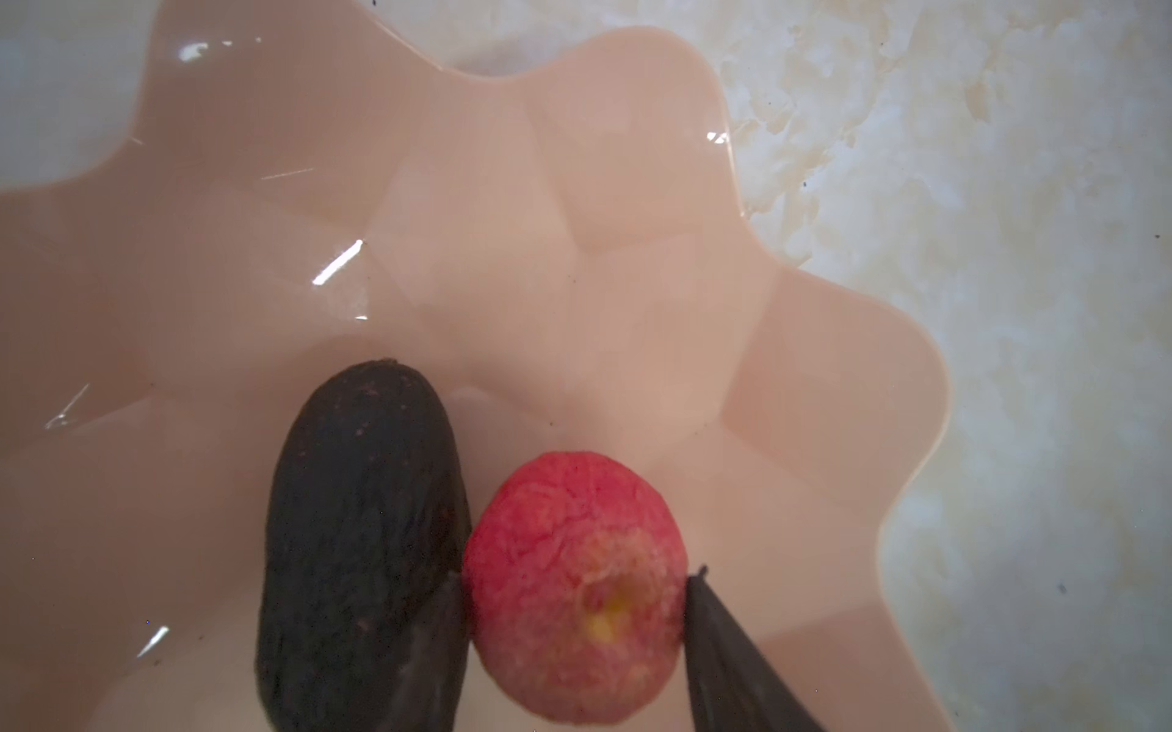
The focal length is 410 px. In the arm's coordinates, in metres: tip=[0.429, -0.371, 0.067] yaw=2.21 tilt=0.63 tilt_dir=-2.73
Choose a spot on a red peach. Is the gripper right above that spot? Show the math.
Red peach: pixel (575, 557)
Going straight down, the gripper lands at: (569, 601)
Error right in the image ≈ -0.001 m
Error up in the image ≈ 0.013 m
Image right, in the arm's axes = (cos(yaw), sin(yaw)) = (cos(2.21), sin(2.21)) = (-0.597, 0.803)
Image up, in the arm's axes = (-sin(yaw), cos(yaw)) = (-0.803, -0.597)
Move = error right * image right + error up * image up = -0.001 * (-0.597, 0.803) + 0.013 * (-0.803, -0.597) = (-0.010, -0.009) m
New position = tip + move = (0.429, -0.371) + (-0.010, -0.009) = (0.419, -0.380) m
Distance to move = sqrt((-0.010)^2 + (-0.009)^2) = 0.013 m
Lined up (within 0.02 m)? 0.013 < 0.02, so yes
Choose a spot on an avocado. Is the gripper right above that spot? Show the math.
Avocado: pixel (364, 626)
Going straight down, the gripper lands at: (569, 601)
Error right in the image ≈ -0.045 m
Error up in the image ≈ -0.002 m
Image right, in the arm's axes = (cos(yaw), sin(yaw)) = (cos(2.21), sin(2.21)) = (-0.597, 0.803)
Image up, in the arm's axes = (-sin(yaw), cos(yaw)) = (-0.803, -0.597)
Move = error right * image right + error up * image up = -0.045 * (-0.597, 0.803) + (-0.002) * (-0.803, -0.597) = (0.028, -0.035) m
New position = tip + move = (0.429, -0.371) + (0.028, -0.035) = (0.457, -0.406) m
Distance to move = sqrt(0.028^2 + (-0.035)^2) = 0.045 m
Lined up (within 0.02 m)? 0.045 >= 0.02, so no
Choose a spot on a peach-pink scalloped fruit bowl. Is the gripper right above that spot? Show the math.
Peach-pink scalloped fruit bowl: pixel (559, 268)
Going straight down, the gripper lands at: (569, 601)
Error right in the image ≈ 0.001 m
Error up in the image ≈ 0.085 m
Image right, in the arm's axes = (cos(yaw), sin(yaw)) = (cos(2.21), sin(2.21)) = (-0.597, 0.803)
Image up, in the arm's axes = (-sin(yaw), cos(yaw)) = (-0.803, -0.597)
Move = error right * image right + error up * image up = 0.001 * (-0.597, 0.803) + 0.085 * (-0.803, -0.597) = (-0.069, -0.050) m
New position = tip + move = (0.429, -0.371) + (-0.069, -0.050) = (0.360, -0.421) m
Distance to move = sqrt((-0.069)^2 + (-0.050)^2) = 0.085 m
Lined up (within 0.02 m)? 0.085 >= 0.02, so no
